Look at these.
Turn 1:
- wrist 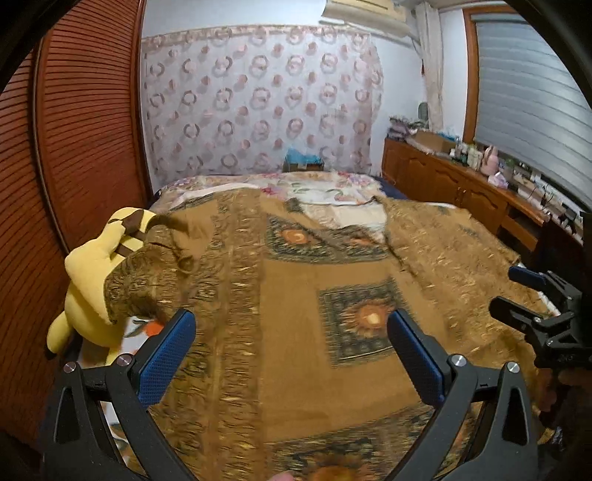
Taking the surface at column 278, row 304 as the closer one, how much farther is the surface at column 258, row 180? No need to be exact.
1.1 m
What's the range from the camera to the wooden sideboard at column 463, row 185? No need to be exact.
1.2 m
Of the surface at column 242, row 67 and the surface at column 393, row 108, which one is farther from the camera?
The surface at column 393, row 108
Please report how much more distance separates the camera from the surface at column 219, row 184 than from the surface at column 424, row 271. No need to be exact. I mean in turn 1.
1.0 m
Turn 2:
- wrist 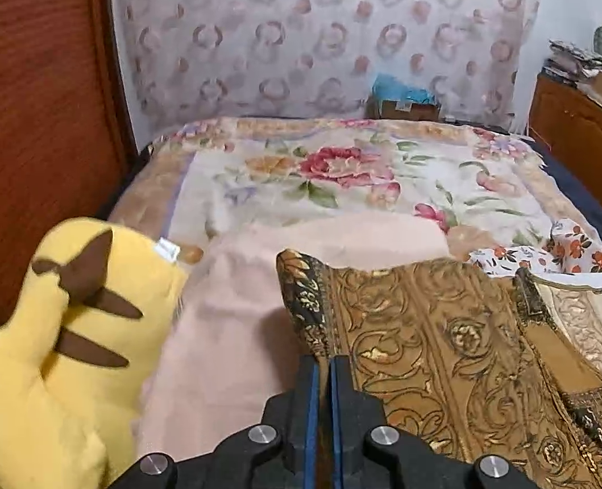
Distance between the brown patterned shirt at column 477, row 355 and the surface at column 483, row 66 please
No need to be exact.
2.0 m
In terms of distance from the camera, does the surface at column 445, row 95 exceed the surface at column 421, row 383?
Yes
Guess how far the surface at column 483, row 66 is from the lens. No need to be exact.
1.6 m
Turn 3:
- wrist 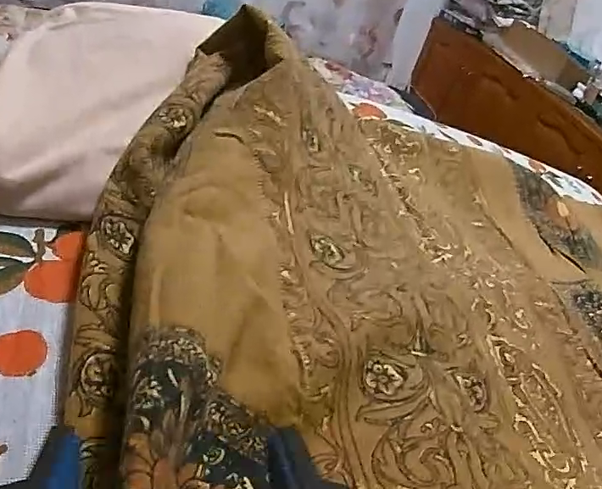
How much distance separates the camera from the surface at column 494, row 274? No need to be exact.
0.3 m
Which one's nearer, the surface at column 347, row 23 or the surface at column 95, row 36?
The surface at column 95, row 36
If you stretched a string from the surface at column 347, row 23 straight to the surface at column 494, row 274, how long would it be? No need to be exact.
2.1 m
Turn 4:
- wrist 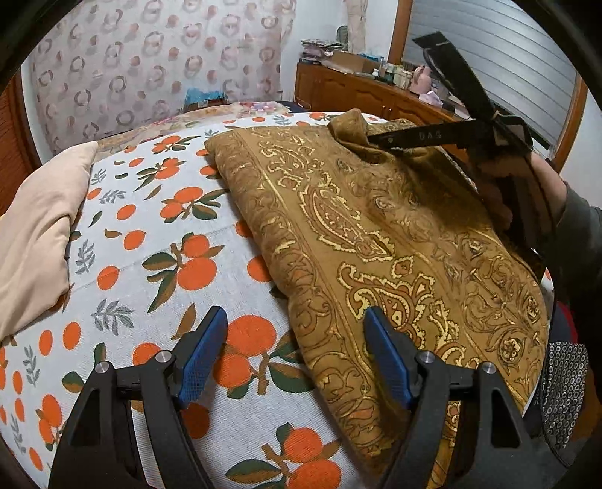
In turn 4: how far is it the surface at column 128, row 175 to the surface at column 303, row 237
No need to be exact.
0.2 m
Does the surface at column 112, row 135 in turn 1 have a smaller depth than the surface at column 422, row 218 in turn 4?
No
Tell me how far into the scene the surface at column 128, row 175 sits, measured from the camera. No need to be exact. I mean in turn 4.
0.2 m
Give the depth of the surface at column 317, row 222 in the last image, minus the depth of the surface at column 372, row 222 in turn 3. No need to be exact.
-0.1 m
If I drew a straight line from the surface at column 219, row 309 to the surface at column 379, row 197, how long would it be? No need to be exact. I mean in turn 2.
0.7 m
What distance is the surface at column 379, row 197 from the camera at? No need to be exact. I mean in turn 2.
0.8 m
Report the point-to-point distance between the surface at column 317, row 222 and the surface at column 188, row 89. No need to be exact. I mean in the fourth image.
2.0 m
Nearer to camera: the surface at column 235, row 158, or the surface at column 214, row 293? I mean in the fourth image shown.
The surface at column 214, row 293
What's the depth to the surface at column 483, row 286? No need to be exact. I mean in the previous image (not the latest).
0.3 m
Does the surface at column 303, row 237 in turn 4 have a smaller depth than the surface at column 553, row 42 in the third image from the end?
Yes
